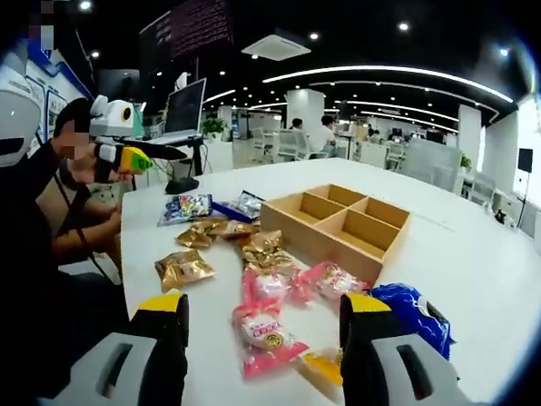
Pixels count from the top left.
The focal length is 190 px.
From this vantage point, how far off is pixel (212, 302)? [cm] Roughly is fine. Approximately 17 cm.
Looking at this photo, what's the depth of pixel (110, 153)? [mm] Its depth is about 210 mm.
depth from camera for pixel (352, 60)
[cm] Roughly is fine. The depth is 299 cm.
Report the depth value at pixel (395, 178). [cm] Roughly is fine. Close to 77 cm.
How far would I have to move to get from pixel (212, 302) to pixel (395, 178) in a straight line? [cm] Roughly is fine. ~92 cm
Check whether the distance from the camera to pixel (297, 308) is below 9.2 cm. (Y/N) N
